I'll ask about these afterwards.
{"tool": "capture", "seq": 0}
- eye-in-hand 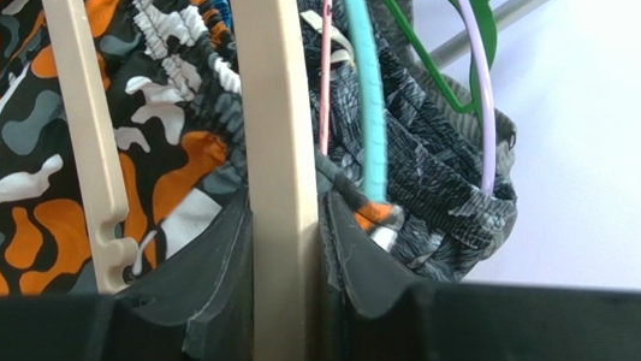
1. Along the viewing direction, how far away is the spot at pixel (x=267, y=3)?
4.5 in
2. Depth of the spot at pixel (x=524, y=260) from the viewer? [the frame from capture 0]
22.8 in
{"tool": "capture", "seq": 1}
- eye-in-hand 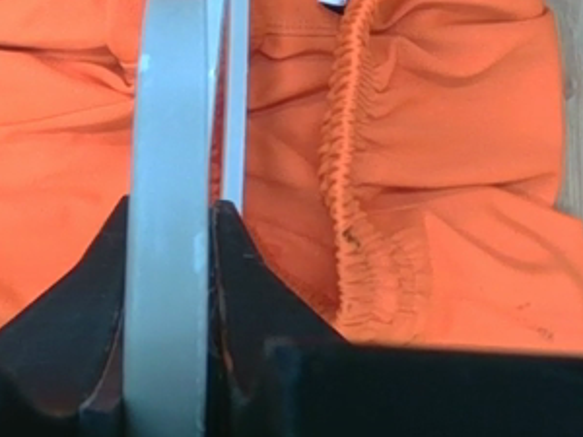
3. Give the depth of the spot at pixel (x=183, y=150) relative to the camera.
3.6 in
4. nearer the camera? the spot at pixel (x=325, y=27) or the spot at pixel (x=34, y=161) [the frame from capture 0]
the spot at pixel (x=34, y=161)
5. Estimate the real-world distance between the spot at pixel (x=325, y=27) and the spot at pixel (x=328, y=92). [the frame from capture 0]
1.9 in
